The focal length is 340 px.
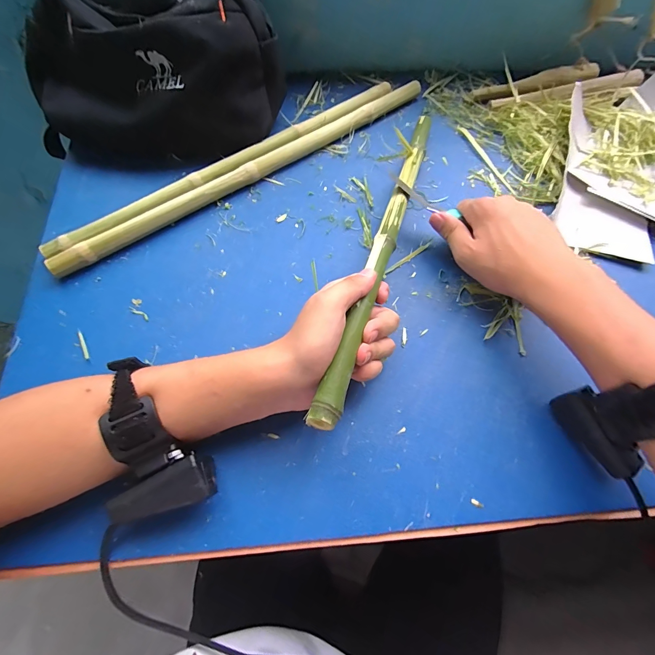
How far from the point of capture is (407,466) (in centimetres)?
29.1

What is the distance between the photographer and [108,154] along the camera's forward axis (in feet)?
1.30

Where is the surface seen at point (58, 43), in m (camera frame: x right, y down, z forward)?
(-0.308, -0.324, 0.372)

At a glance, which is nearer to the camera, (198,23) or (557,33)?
(198,23)

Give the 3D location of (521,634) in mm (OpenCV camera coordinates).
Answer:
(548, 868, 983)

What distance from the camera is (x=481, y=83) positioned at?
1.642ft

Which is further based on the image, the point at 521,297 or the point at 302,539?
the point at 521,297

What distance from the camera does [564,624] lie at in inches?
36.25

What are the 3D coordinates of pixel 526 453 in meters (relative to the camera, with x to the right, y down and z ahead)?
(0.174, 0.110, 0.300)

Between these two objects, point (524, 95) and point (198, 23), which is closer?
point (198, 23)

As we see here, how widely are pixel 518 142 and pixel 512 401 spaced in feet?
1.13

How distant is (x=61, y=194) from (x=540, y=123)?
1.993 feet

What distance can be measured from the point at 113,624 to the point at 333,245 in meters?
1.14

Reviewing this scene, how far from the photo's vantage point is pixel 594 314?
25.7 centimetres

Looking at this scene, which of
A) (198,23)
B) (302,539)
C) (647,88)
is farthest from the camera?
(647,88)

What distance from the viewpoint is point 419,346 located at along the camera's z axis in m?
0.34

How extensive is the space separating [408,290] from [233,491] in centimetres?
25.2

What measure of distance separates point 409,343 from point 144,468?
0.810 feet

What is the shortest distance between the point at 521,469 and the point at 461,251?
7.91 inches

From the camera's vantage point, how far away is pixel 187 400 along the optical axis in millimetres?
237

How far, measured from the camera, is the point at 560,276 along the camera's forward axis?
0.904 ft

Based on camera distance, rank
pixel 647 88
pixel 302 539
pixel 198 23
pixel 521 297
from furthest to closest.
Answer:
1. pixel 647 88
2. pixel 198 23
3. pixel 521 297
4. pixel 302 539

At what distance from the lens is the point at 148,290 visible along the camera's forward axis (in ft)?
1.12
